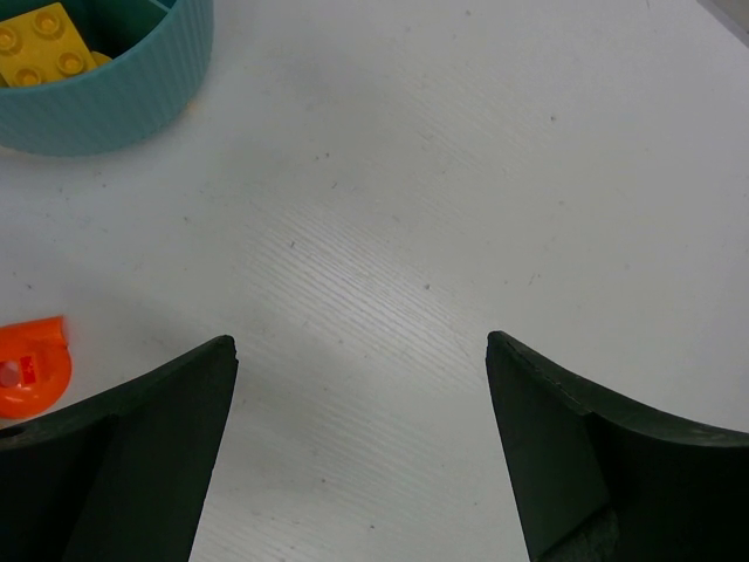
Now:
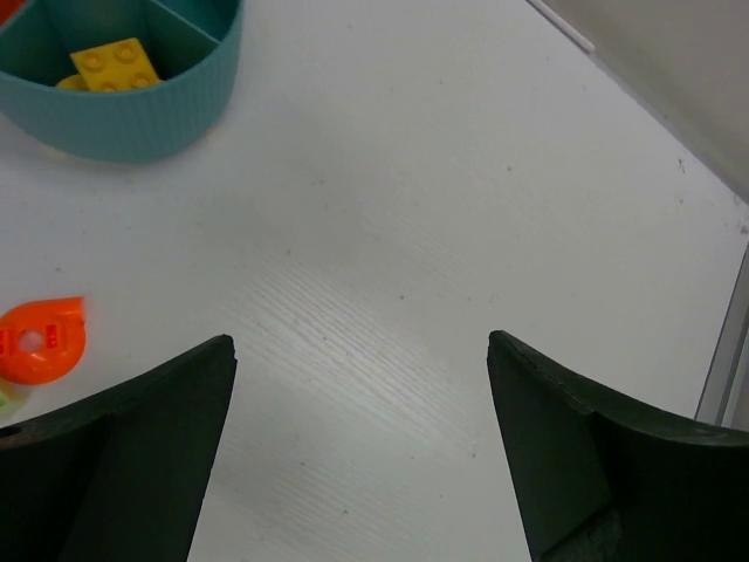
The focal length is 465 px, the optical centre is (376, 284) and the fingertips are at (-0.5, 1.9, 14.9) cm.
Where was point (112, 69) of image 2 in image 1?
[32, 49]
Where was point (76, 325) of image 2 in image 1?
[57, 349]
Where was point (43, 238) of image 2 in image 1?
[6, 252]
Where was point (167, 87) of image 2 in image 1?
[114, 67]
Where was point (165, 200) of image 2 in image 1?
[145, 193]
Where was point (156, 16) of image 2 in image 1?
out of view
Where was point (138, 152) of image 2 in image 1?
[102, 143]
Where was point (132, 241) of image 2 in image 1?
[111, 246]
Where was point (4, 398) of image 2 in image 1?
out of view
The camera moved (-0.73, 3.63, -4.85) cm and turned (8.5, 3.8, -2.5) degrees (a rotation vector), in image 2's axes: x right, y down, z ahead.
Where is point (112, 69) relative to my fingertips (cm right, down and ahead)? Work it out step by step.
In image 1: (32, 49)
Lens distortion: small
With the camera's turn undone = (32, 49) rotated by (-8.5, -3.8, 2.5) degrees = (16, 106)
Parallax in x = 16 − 112 = -96 px
Pixels from centre = 16 − 376 = -360 px
Depth = (focal length × move right − pixels from centre × move ahead) ÷ parallax = (465 × (-0.73) − (-360) × (-4.85)) ÷ (-96) = (-339.45 − 1746) ÷ (-96) = -2085.45 ÷ (-96) = 21.7 cm
Right of the camera ≈ -12.5 cm
Down from the camera ≈ -10.2 cm
From the fingertips = (right, down, depth) − fingertips = (-12.5, -10.2, 21.7) − (-0.5, 1.9, 14.9) = (-12.0, -12.1, 6.8) cm
Between the fingers? no
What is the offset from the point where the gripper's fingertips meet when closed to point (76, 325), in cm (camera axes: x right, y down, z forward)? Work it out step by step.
In image 1: (57, 349)
Lens distortion: small
With the camera's turn undone = (57, 349) rotated by (-8.5, -3.8, 2.5) degrees = (-6, 411)
Parallax in y = 411 − 325 = 86 px
Pixels from centre = 411 − 284 = 127 px
Depth = (focal length × move down − pixels from centre × move ahead) ÷ parallax = (465 × 3.63 − 127 × (-4.85)) ÷ 86 = (1687.95 − (-615.95)) ÷ 86 = 2303.9 ÷ 86 = 26.8 cm
Right of the camera ≈ -17.6 cm
Down from the camera ≈ 2.4 cm
From the fingertips = (right, down, depth) − fingertips = (-17.6, 2.4, 26.8) − (-0.5, 1.9, 14.9) = (-17.1, 0.5, 11.9) cm
Between the fingers? no
